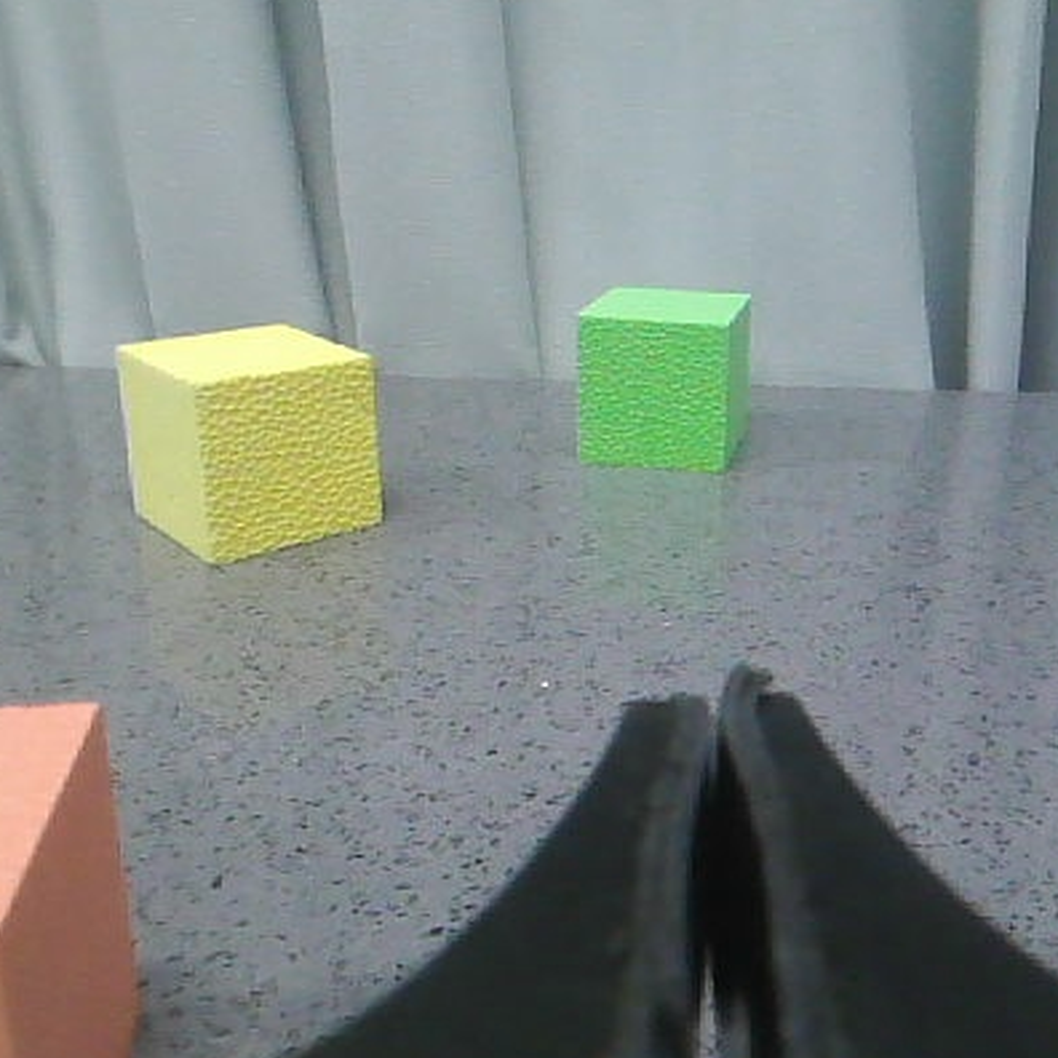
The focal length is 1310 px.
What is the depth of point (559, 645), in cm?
36.9
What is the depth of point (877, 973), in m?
0.072
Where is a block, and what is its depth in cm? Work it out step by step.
Location: (255, 458)
Opposite edges: (128, 457), (375, 429)
Size in the image = sqrt((375 - 128)**2 + (457 - 429)**2) = 249 px
True size ~ 8.4 cm
Depth = focal length * true size / size in the image = 1310 * 8.4 / 249 = 44.2 cm
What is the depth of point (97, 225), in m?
0.634
